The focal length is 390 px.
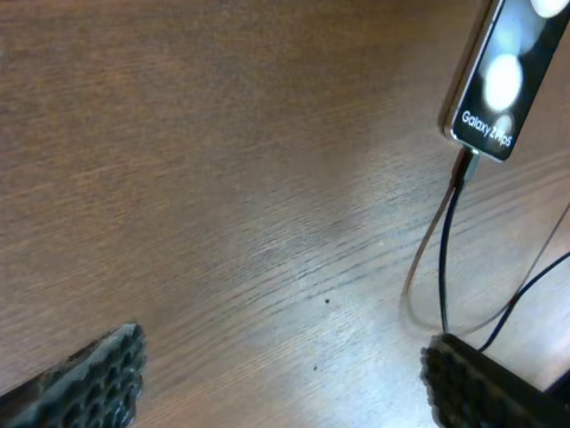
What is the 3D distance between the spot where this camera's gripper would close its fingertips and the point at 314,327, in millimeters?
145

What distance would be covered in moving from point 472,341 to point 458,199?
6.01 inches

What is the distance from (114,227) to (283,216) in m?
0.080

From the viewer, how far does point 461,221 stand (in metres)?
0.275

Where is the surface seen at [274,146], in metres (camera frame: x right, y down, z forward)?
(-0.005, -0.032, 0.184)

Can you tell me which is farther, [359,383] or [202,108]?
[359,383]

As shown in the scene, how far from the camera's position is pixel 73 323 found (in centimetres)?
16.4

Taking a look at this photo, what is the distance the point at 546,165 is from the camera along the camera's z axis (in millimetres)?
309

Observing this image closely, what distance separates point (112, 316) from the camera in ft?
0.563

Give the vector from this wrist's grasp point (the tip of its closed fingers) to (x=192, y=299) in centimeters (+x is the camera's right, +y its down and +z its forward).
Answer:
(-4.6, 0.7, 9.3)

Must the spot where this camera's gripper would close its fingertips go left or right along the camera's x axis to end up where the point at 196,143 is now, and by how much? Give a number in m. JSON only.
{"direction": "left", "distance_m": 0.039}

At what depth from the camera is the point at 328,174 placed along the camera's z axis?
0.670ft

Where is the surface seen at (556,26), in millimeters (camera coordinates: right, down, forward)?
(177, -122, 246)

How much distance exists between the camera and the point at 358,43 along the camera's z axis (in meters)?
0.188

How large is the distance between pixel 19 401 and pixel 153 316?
12.4 cm

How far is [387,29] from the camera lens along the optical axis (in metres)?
0.194

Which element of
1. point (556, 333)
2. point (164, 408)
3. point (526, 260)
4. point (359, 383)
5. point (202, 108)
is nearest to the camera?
point (202, 108)

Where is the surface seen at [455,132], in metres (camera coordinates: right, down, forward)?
(0.104, -0.050, 0.234)

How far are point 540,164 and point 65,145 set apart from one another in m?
0.329

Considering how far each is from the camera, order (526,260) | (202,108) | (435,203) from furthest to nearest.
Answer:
(526,260), (435,203), (202,108)

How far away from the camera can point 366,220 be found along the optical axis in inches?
8.99

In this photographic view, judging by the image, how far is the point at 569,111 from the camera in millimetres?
301

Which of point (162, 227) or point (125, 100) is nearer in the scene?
point (125, 100)

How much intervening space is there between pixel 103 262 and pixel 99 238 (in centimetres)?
1.1

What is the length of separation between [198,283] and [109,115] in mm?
85

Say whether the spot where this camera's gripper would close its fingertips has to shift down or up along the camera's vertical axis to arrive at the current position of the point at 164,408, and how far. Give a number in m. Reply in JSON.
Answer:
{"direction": "down", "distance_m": 0.067}

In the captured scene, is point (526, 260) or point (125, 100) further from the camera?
point (526, 260)
